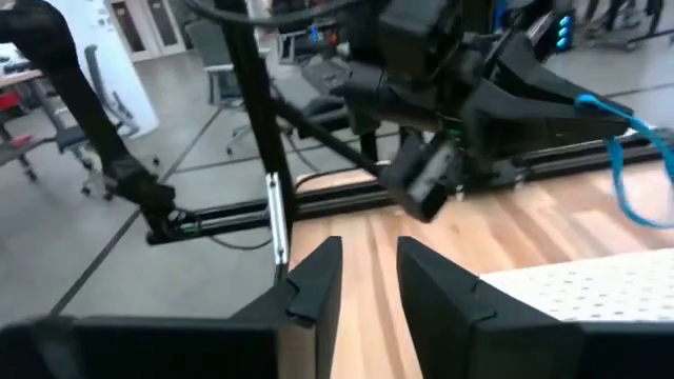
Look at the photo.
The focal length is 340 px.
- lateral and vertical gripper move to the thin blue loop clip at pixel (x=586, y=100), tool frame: right 4.8 inches, up 1.5 inches
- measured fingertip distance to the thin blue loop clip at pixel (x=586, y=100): 6.1 inches
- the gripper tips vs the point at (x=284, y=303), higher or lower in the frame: higher
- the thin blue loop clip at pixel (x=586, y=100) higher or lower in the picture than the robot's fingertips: higher
